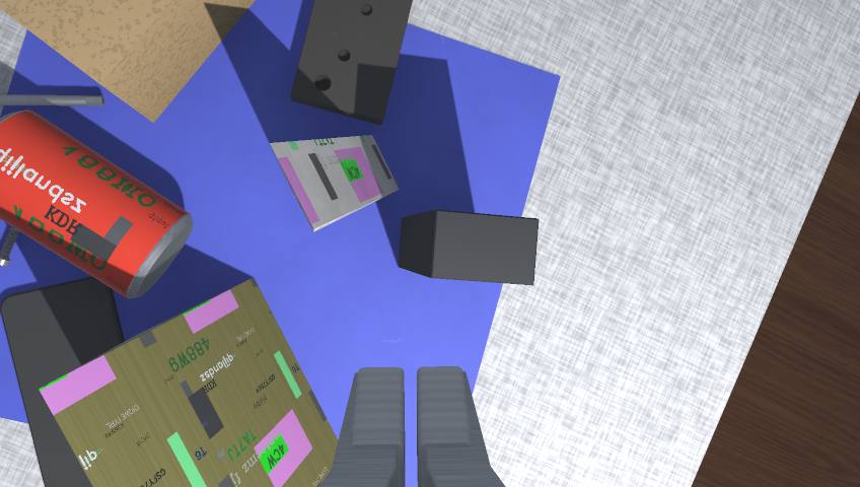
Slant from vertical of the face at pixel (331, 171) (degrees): 22
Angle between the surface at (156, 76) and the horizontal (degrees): 90
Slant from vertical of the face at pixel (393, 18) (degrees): 90
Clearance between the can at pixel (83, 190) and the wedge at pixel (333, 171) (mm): 65
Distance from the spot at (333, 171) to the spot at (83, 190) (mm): 154
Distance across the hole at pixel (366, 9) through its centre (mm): 9
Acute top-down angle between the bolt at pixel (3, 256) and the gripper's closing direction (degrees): 68
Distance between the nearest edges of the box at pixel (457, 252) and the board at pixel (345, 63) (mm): 69
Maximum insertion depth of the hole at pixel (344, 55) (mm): 6
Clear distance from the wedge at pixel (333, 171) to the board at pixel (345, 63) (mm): 8
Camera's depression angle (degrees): 80
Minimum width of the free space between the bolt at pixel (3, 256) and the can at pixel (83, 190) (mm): 15
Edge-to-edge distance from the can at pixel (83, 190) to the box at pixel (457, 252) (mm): 141
